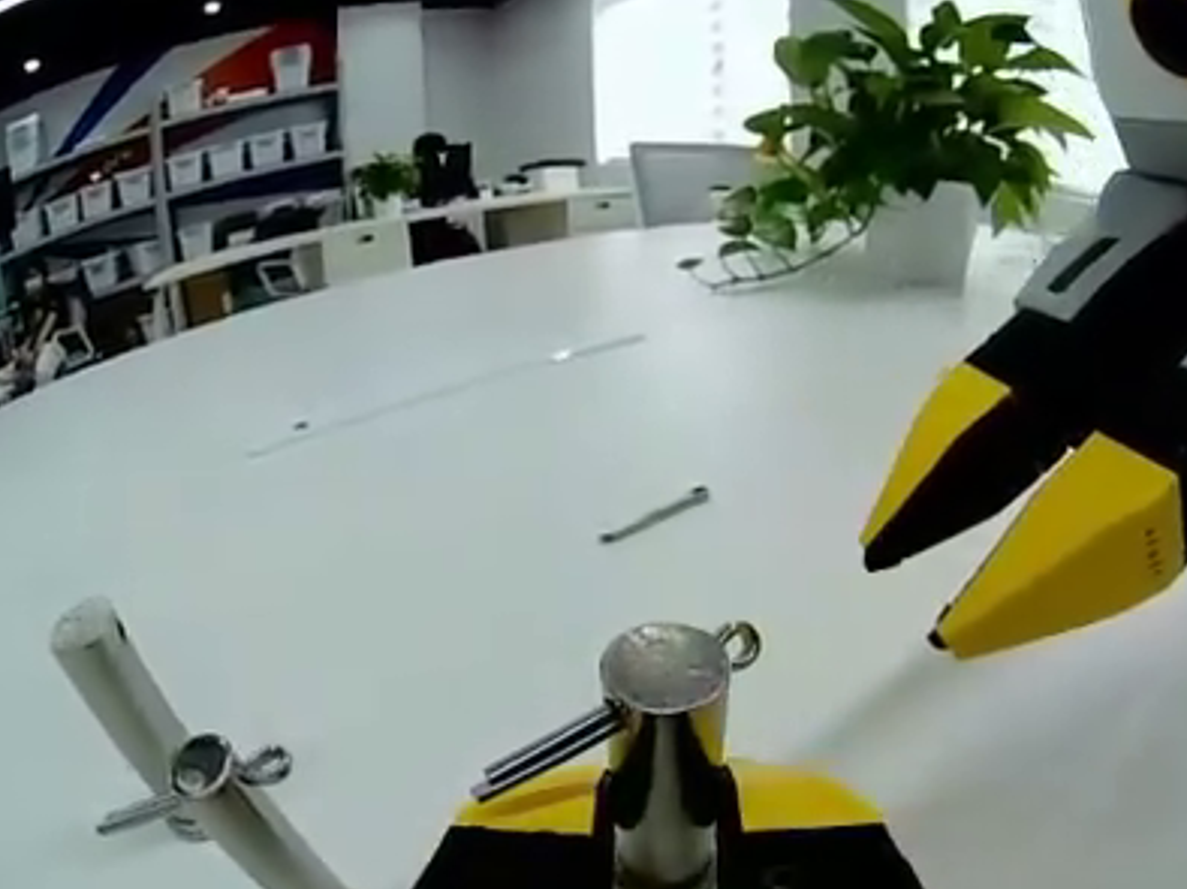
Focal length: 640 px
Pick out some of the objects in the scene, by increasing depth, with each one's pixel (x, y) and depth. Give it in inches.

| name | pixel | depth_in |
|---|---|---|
| gray office chair | [673, 182] | 59.6 |
| green potted plant | [384, 182] | 108.7 |
| white storage bin | [185, 170] | 130.8 |
| white storage bin | [290, 67] | 139.8 |
| white storage bin | [263, 149] | 144.1 |

